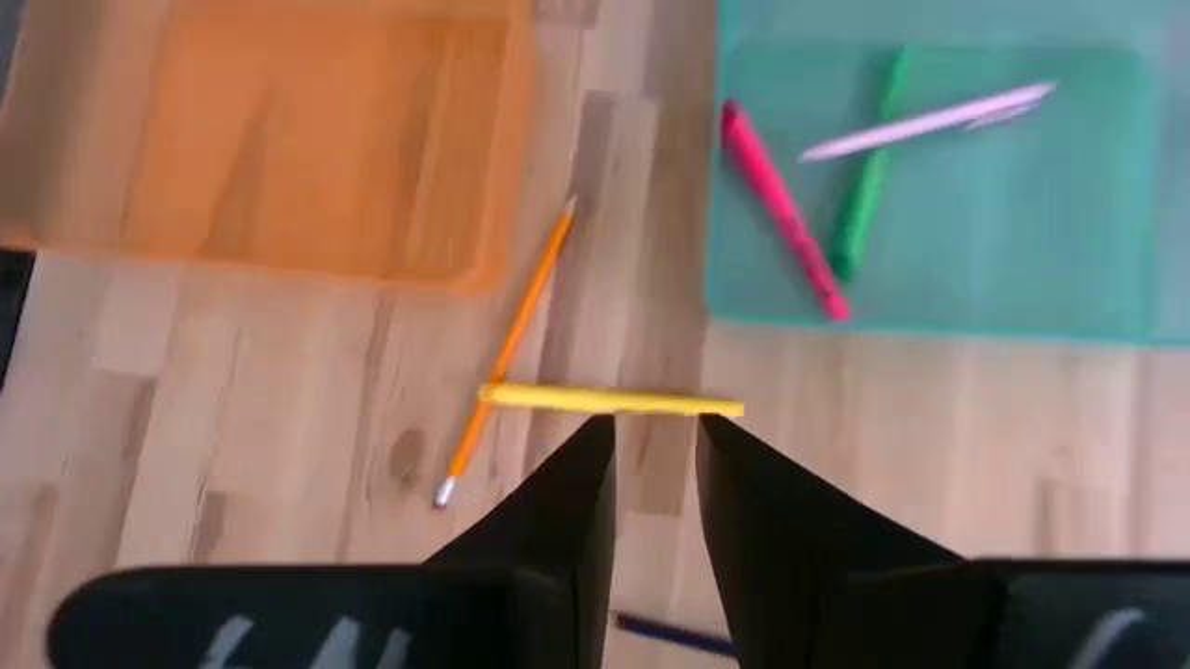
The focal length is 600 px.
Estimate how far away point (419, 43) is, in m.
0.360
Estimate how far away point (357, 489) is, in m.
0.330
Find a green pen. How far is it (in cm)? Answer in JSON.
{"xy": [861, 201], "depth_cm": 32.2}
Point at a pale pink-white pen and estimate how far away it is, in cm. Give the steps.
Position in the image: (980, 112)
Endpoints: (802, 160), (1048, 94)
Size in the image = √((1048 − 802)² + (160 − 94)²) = 255 px
True size ≈ 14.3 cm
Depth = focal length × true size / size in the image = 600 × 14.3 / 255 = 33.6 cm
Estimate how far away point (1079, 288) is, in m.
0.322
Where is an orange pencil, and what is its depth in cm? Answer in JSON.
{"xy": [547, 261], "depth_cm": 33.4}
